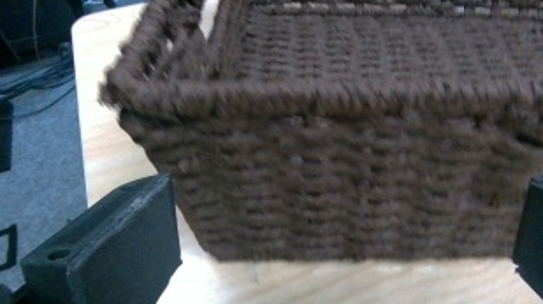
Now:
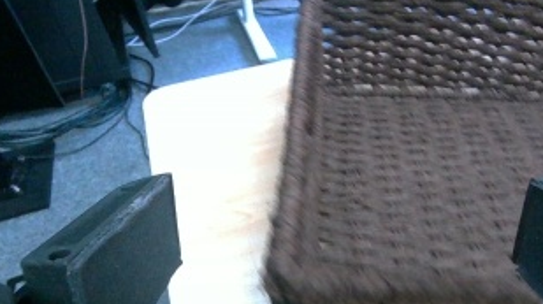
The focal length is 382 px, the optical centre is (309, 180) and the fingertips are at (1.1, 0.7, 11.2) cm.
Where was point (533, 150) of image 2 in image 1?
[452, 58]
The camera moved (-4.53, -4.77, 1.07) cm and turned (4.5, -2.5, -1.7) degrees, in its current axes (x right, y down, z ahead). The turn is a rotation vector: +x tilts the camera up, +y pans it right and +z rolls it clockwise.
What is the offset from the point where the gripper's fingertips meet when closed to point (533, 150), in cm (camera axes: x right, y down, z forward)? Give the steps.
Match in image 1: (452, 58)
Lens distortion: small
With the camera's turn undone = (452, 58) rotated by (-4.5, 2.5, 1.7) degrees = (471, 93)
Parallax in x = 471 - 533 = -62 px
Pixels from centre = 471 - 309 = 162 px
Depth = (focal length * move right - pixels from centre * move ahead) / parallax = (382 * (-4.53) - 162 * 1.07) / (-62) = (-1730.46 - 173.34) / (-62) = -1903.8 / (-62) = 30.7 cm
Right of the camera ~ 18.2 cm
Down from the camera ~ -2.4 cm
Offset = (right, down, depth) - fingertips = (18.2, -2.4, 30.7) - (1.1, 0.7, 11.2) = (17.1, -3.1, 19.5) cm
Between the fingers? no
